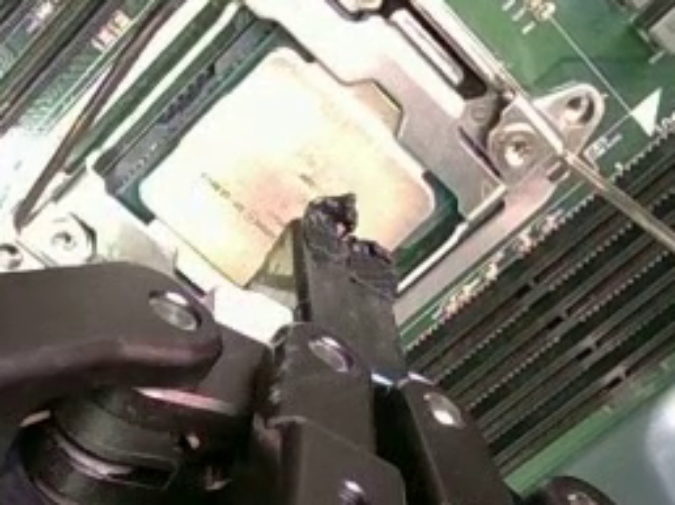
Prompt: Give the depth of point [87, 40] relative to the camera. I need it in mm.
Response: 178

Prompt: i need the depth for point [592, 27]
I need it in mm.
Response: 188

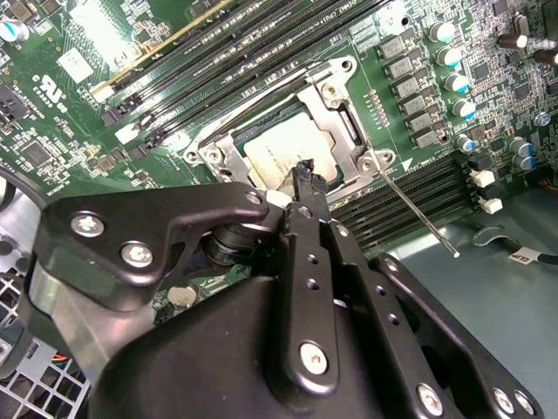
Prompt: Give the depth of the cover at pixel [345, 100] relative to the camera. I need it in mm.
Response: 174

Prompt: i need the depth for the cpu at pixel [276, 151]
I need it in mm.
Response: 183

